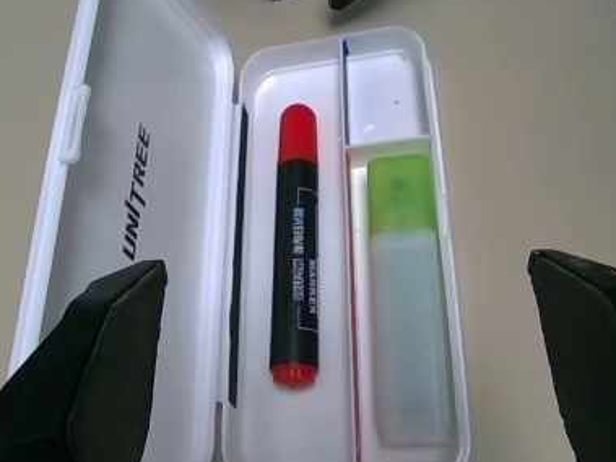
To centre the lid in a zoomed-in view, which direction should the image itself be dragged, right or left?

Left

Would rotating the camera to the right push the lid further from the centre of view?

No

